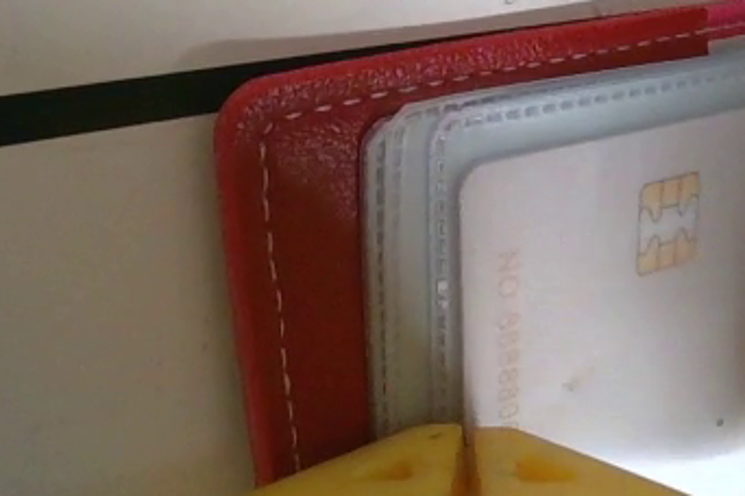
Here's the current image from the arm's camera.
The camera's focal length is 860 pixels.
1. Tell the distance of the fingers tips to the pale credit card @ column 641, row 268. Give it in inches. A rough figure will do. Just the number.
1
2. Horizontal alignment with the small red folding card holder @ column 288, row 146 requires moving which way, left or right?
left
